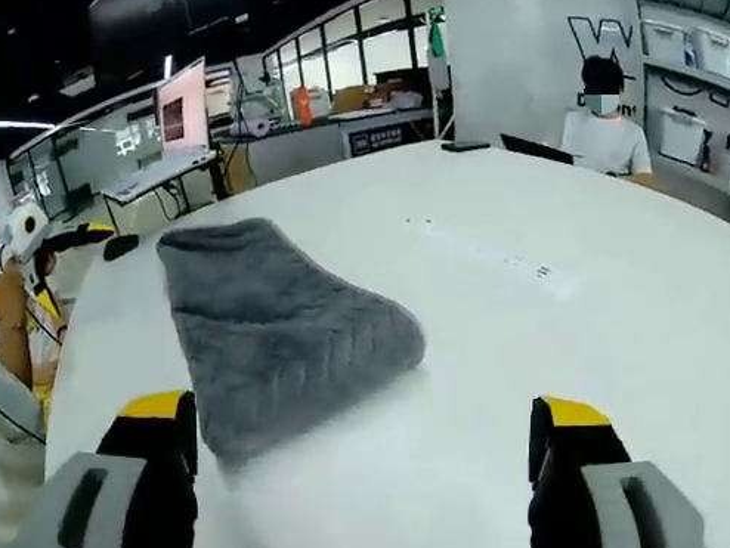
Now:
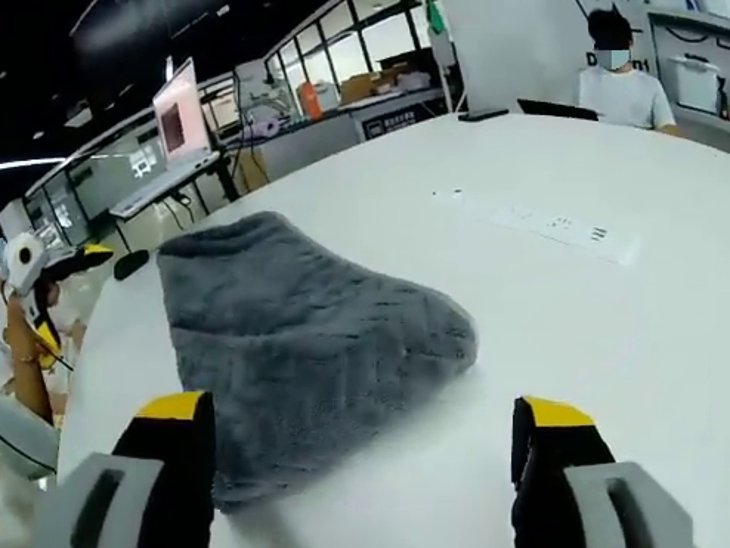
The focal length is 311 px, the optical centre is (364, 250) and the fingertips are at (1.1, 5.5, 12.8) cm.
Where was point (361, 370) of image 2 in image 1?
[339, 356]
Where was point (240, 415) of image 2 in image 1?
[245, 383]
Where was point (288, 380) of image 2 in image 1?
[283, 359]
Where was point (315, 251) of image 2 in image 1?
[302, 260]
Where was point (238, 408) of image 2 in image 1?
[244, 378]
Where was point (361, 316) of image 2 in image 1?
[340, 317]
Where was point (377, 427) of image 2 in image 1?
[349, 399]
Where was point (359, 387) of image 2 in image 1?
[338, 368]
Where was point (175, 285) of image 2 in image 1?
[180, 275]
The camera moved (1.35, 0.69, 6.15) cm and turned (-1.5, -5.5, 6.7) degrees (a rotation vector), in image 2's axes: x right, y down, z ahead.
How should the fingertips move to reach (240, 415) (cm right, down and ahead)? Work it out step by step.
Match in image 1: (245, 383)
Lens distortion: too large to triangulate
Depth ~ 13.6 cm
Right of the camera ~ -6.5 cm
Down from the camera ~ 8.6 cm
From the fingertips = (right, down, depth) - fingertips = (-6.5, 8.6, 13.6) - (1.1, 5.5, 12.8) = (-7.6, 3.1, 0.8) cm
Is that point where the fingertips would close? no
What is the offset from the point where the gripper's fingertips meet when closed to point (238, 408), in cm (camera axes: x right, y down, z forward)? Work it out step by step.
Match in image 1: (244, 378)
Lens distortion: too large to triangulate
Depth ~ 13.9 cm
Right of the camera ~ -6.6 cm
Down from the camera ~ 8.3 cm
From the fingertips = (right, down, depth) - fingertips = (-6.6, 8.3, 13.9) - (1.1, 5.5, 12.8) = (-7.7, 2.8, 1.1) cm
Is that point where the fingertips would close? no
